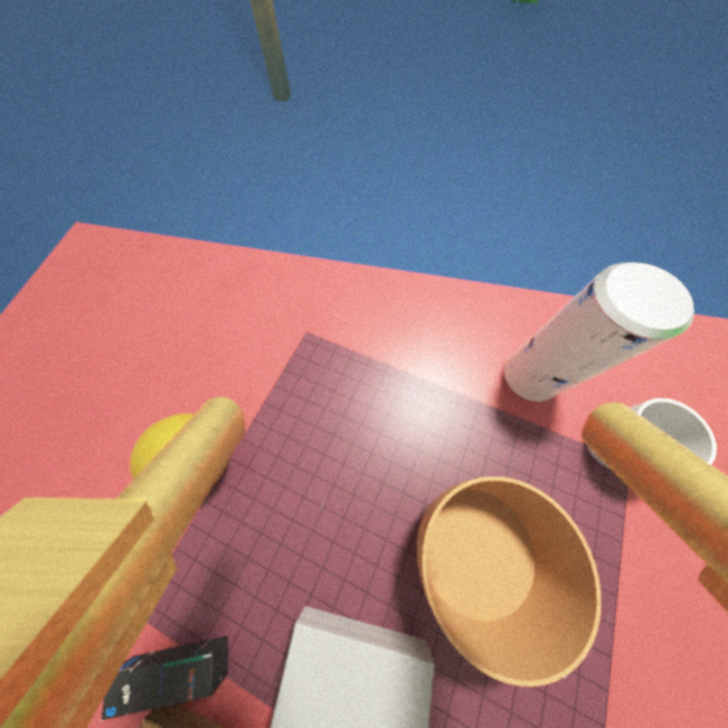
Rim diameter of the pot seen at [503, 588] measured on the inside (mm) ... 100
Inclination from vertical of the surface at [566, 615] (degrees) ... 4
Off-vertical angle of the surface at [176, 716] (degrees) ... 0
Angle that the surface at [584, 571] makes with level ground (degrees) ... 89
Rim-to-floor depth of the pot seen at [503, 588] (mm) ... 57
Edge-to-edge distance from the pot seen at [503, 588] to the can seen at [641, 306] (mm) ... 87
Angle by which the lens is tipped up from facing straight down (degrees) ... 23
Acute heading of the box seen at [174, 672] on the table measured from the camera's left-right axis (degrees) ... 10
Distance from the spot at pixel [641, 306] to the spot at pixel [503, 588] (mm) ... 214
